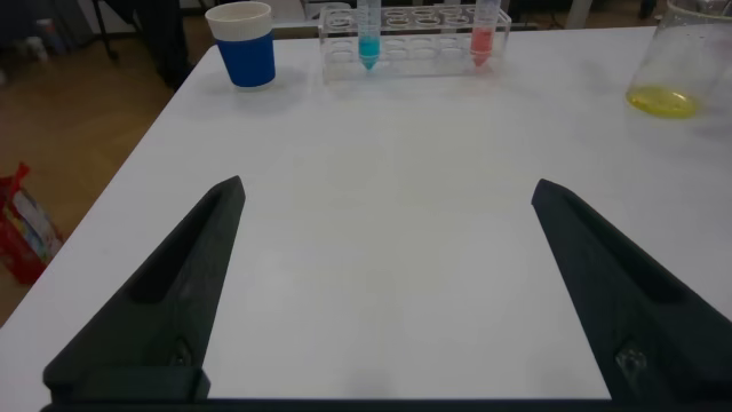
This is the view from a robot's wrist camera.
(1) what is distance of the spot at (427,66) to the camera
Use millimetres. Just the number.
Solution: 510
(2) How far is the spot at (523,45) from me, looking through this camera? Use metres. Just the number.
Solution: 0.574
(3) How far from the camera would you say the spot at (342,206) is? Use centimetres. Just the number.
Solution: 32.2
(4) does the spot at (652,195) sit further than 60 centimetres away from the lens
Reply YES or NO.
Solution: NO
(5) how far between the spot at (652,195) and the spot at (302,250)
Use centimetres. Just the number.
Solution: 30.9
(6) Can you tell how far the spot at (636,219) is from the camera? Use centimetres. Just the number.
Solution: 30.4
